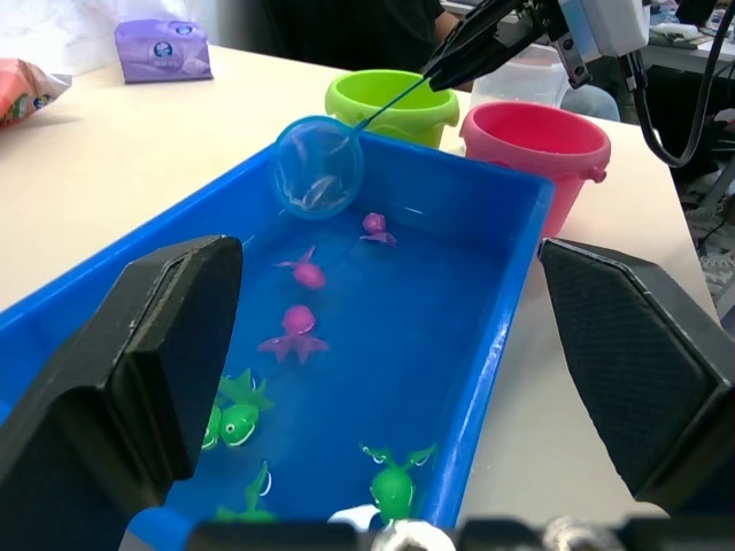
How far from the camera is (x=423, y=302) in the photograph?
0.290 metres

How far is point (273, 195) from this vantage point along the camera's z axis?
32.9cm

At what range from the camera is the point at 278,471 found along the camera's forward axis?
0.197 metres

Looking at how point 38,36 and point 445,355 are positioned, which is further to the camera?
point 38,36

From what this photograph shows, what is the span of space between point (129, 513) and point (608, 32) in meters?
0.313

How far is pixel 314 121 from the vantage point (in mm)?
322

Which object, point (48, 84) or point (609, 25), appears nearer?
point (609, 25)

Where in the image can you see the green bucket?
[399, 100]

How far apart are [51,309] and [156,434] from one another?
0.594 ft

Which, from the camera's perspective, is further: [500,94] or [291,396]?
[500,94]

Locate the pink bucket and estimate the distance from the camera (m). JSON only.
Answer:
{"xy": [540, 137], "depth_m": 0.351}

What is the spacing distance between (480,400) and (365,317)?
11.4 cm

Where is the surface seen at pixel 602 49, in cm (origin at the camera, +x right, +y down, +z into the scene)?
(14.6, -13.7, 27.1)

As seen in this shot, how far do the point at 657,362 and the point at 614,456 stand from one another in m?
0.020

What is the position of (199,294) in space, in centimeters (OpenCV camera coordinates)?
(-2.5, 0.3, 7.0)

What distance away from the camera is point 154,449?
0.206 ft

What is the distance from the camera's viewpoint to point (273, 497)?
0.188 metres

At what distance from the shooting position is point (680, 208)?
17.06 inches

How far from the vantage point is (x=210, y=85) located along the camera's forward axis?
64.7cm
